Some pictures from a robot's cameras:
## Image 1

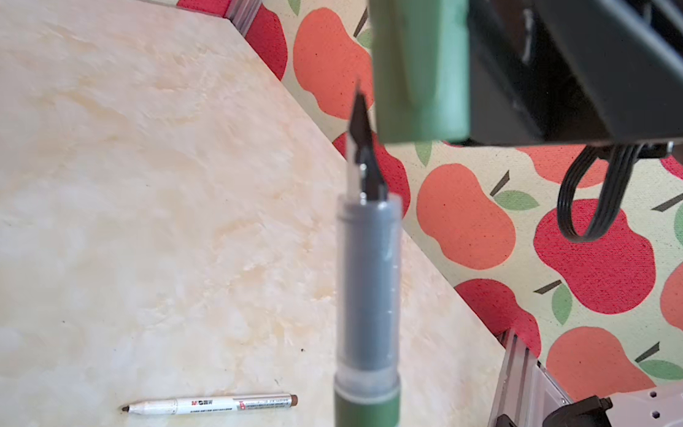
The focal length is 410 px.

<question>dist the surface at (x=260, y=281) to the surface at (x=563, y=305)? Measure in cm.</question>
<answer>Close to 51.3 cm.</answer>
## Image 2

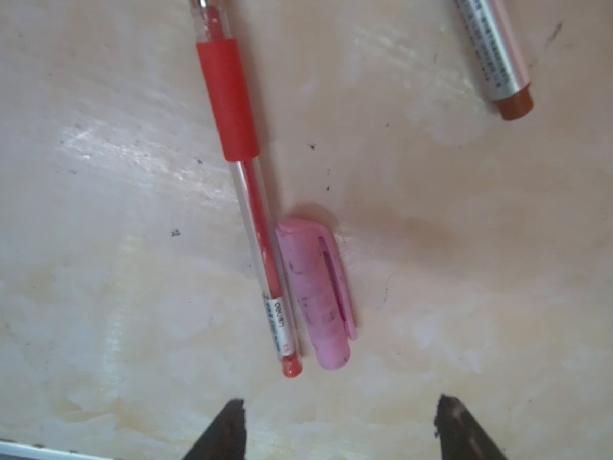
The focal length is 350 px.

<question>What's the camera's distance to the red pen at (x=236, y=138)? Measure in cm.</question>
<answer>It's 9.9 cm away.</answer>
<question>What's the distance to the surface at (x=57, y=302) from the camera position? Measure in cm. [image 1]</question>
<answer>28.8 cm.</answer>
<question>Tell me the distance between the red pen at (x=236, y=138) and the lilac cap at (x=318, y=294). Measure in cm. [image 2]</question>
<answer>Somewhere around 5.5 cm.</answer>
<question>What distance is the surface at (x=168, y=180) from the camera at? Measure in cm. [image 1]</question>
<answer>About 42.5 cm.</answer>
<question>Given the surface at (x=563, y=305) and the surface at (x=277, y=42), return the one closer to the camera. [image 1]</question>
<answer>The surface at (x=563, y=305) is in front.</answer>
